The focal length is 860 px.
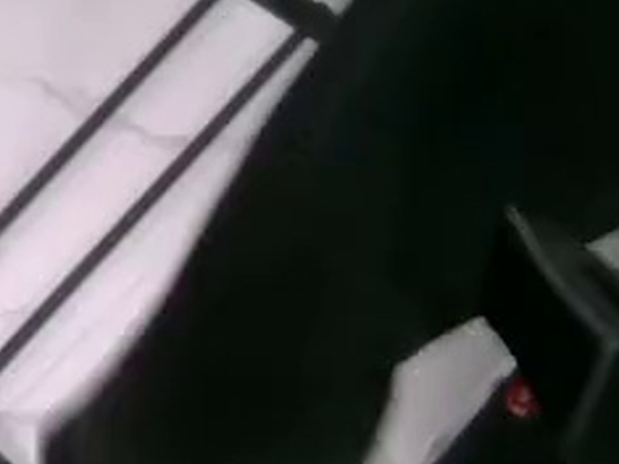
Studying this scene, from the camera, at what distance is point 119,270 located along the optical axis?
1.11 metres

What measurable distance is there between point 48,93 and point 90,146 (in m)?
0.12

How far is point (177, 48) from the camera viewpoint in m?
1.22

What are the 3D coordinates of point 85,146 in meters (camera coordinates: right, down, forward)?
(-0.313, -0.120, 1.174)

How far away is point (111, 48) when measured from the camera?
48.48 inches

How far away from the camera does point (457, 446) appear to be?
2.497 feet

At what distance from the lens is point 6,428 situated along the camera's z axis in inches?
40.89

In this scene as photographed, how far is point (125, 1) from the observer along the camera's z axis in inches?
49.52

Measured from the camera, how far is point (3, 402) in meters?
1.05

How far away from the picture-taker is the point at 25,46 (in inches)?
49.05

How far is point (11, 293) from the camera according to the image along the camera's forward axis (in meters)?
1.10

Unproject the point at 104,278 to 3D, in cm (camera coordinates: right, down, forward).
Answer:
(-27.0, 6.1, 110.4)

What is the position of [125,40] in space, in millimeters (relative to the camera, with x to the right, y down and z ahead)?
(-268, -278, 1234)
